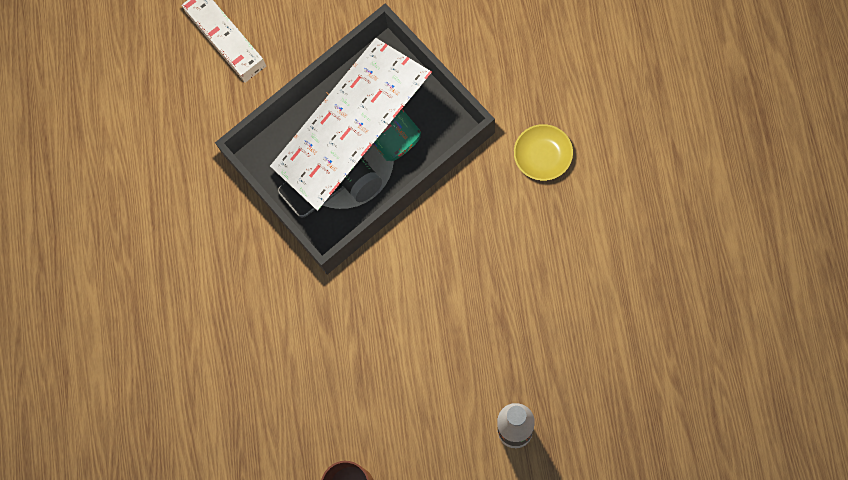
Looking at this photo, would you say the bottle at column 515, row 425 is nearer to the camera than the box at column 225, row 37? Answer: Yes.
Depth reading at the bowl at column 543, row 152 in cm? Round it. Answer: 227
Find the depth of the spot at column 645, row 21. Measure in cm. Round it. Answer: 233
What's the as-the-crow-flies distance from the box at column 225, row 37 to the bowl at column 543, row 152 in cm? Round it. Answer: 63
Please estimate how far the spot at column 294, row 95 lies from the bottle at column 515, row 425. Measure in cm. Round it. Answer: 76
the depth at the spot at column 508, row 238 in cm? Round it. Answer: 224
